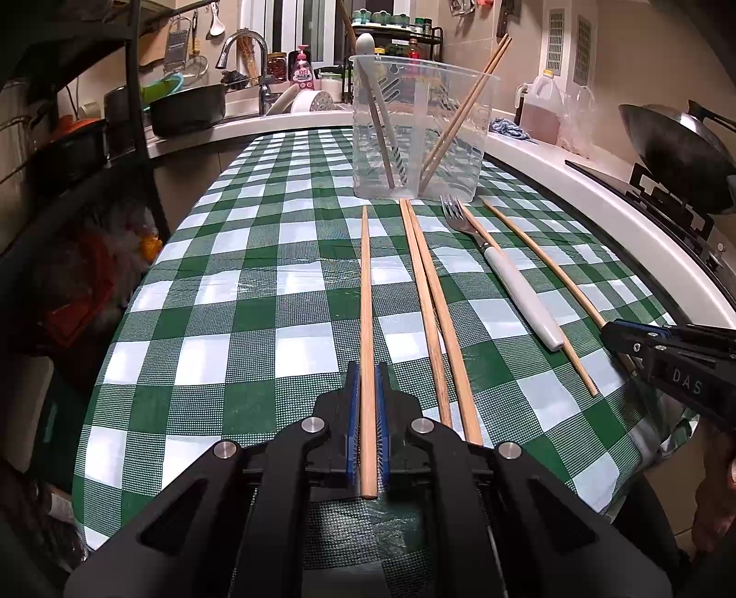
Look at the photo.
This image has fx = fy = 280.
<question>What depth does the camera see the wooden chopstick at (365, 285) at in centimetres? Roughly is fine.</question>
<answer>Roughly 18 centimeters.</answer>
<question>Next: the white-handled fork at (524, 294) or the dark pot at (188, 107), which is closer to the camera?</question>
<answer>The closer one is the white-handled fork.</answer>
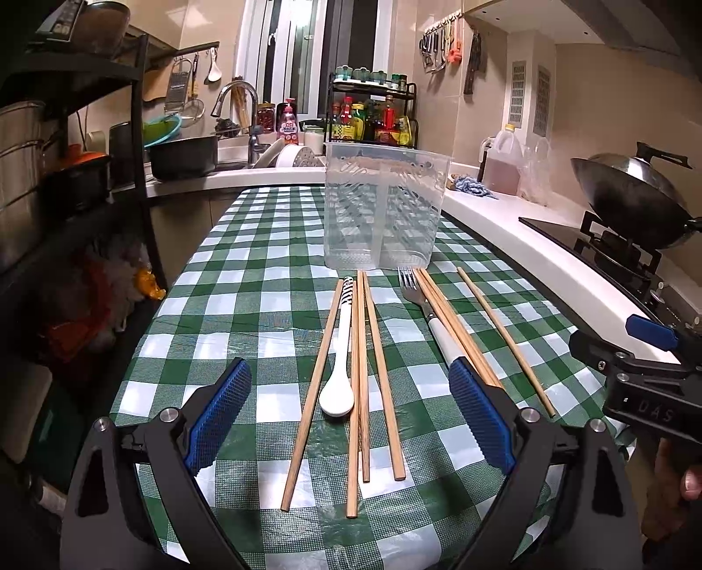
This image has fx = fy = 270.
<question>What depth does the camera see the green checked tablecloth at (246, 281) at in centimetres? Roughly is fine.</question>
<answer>Roughly 30 centimeters.</answer>
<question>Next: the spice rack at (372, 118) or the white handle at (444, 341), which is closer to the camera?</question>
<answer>The closer one is the white handle.</answer>
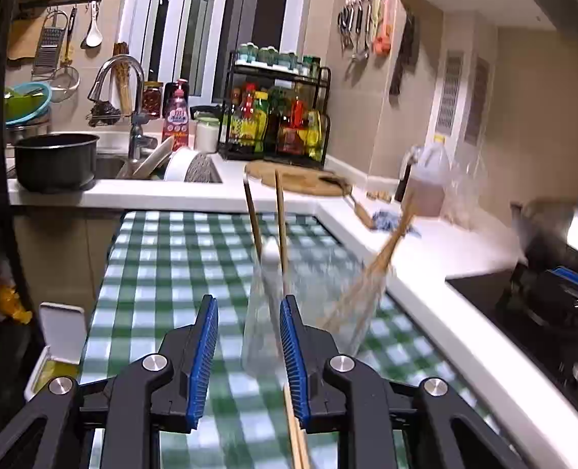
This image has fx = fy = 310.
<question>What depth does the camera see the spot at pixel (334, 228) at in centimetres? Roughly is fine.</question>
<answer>Roughly 74 centimeters.</answer>
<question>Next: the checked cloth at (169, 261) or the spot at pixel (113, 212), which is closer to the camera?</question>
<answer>The closer one is the checked cloth at (169, 261).</answer>
